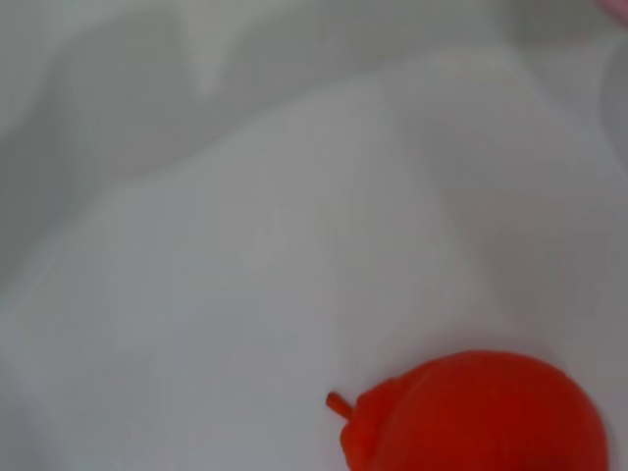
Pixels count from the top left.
Query: What's the range from the camera to the spot at pixel x=538, y=153? Measure in inches.
Result: 10.1 inches
Query: For this image, determine the depth of the spot at pixel x=549, y=121. Measure in inches.
Result: 10.2 inches
Query: The spot at pixel x=210, y=285 — depth? Measure in inches.
Result: 10.7 inches
Query: How far into the scene is the spot at pixel x=324, y=206, counting from the camera? Measure in inches.
Result: 10.7 inches
Query: Estimate the distance that separates the spot at pixel x=181, y=308 and the spot at pixel x=133, y=141. Measure in inches.
Result: 3.6 inches
Query: depth check: the spot at pixel x=456, y=187 vs the spot at pixel x=133, y=141, which is farther
Result: the spot at pixel x=133, y=141
Query: depth from camera for the spot at pixel x=181, y=308
Measure in inches.
Result: 10.8 inches
